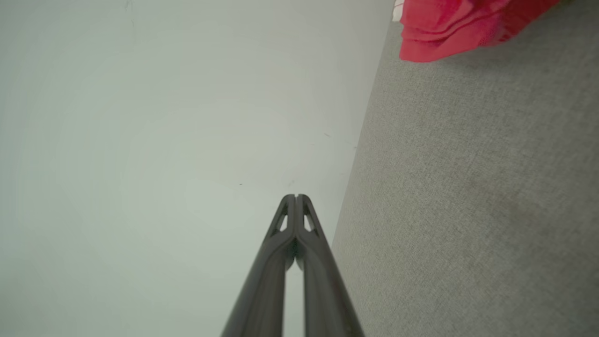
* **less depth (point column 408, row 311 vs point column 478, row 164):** Point column 478, row 164
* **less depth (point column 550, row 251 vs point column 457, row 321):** Point column 550, row 251
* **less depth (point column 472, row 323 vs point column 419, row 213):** Point column 472, row 323
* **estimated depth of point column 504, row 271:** 11.9 centimetres
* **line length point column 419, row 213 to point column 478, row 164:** 6.6 centimetres
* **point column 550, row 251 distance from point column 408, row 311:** 13.0 centimetres
